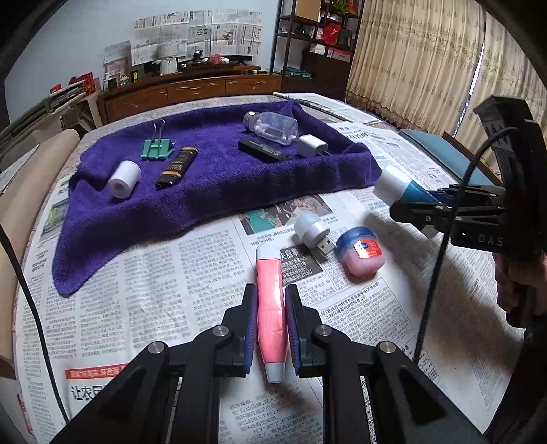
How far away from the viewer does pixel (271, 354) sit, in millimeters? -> About 100 millimeters.
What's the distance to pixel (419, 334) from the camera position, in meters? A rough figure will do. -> About 0.12 meters.
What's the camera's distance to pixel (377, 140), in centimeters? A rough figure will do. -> About 36 centimeters.
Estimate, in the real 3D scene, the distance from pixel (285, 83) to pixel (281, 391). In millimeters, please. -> About 2563 millimeters.
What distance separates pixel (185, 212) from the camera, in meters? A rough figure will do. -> About 0.16 meters.
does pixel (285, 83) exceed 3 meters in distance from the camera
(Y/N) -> N.
